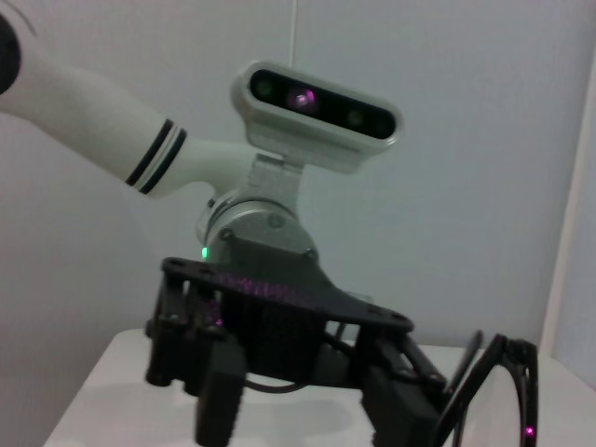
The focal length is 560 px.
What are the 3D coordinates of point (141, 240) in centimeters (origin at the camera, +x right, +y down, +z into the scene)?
(-18.9, 1.8, 65.4)

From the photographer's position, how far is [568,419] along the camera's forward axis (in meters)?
0.542

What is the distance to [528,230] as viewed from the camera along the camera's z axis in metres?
0.686

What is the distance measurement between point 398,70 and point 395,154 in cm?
9.5

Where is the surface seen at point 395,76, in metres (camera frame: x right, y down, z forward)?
(0.105, -0.171, 0.652)

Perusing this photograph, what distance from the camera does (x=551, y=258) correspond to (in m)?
0.691

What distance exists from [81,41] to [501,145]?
491 millimetres

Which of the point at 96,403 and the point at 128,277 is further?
the point at 128,277

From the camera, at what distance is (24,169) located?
63.6 cm

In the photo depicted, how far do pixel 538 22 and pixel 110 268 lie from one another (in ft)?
1.866

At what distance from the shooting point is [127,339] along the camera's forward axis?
592 millimetres

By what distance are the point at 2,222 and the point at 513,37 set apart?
0.617 m

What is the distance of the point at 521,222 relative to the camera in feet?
2.247

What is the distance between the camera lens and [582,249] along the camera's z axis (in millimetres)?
647

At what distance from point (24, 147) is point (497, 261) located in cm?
56.4

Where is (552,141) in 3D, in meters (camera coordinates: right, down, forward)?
(0.294, -0.099, 0.673)

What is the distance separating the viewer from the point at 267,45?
64.0cm

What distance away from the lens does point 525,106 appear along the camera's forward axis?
665 mm

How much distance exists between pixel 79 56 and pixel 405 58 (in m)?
0.363

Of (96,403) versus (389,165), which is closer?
(96,403)

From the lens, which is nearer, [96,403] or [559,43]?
[96,403]
